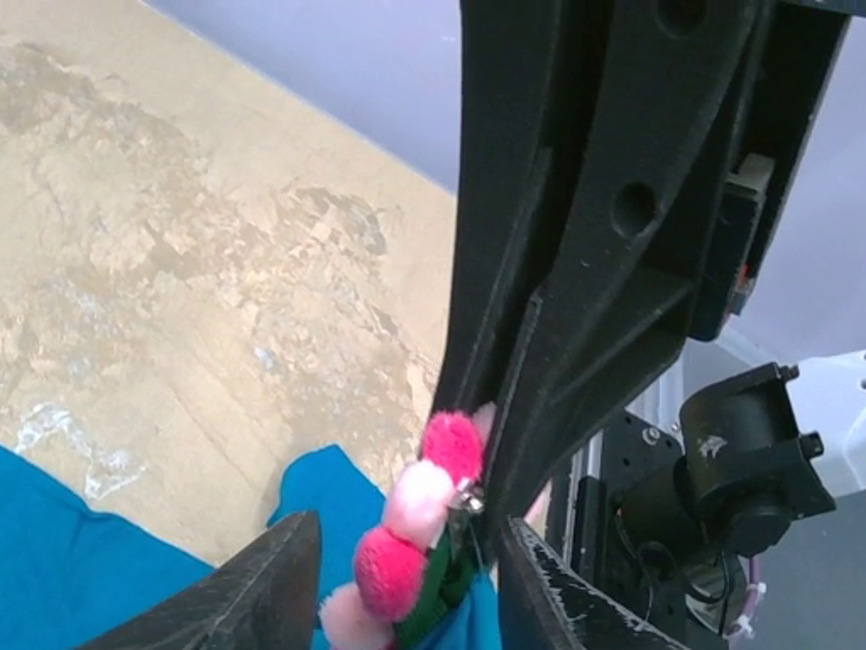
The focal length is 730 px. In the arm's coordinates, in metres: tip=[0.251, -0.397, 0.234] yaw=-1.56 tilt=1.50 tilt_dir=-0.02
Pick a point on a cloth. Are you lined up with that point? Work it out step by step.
Cloth: pixel (9, 571)
Going straight down, the gripper lands at: (407, 530)
Error right in the picture ~ -0.085 m
Error up in the picture ~ 0.061 m, after correcting for the viewing angle (in raw pixels, the point is below the landing spot)
Picture right, in the arm's axes = (cos(yaw), sin(yaw)) = (cos(-1.56), sin(-1.56)) = (0.011, -1.000)
Picture up, in the arm's axes = (-sin(yaw), cos(yaw)) = (1.000, 0.011)
Move = error right * picture right + error up * picture up = -0.085 * (0.011, -1.000) + 0.061 * (1.000, 0.011) = (0.060, 0.086) m
New position = tip + move = (0.251, -0.397) + (0.060, 0.086) = (0.311, -0.311) m
Distance to move = sqrt(0.060**2 + 0.086**2) = 0.105 m
Lined up (within 0.02 m)? 0.105 >= 0.02, so no
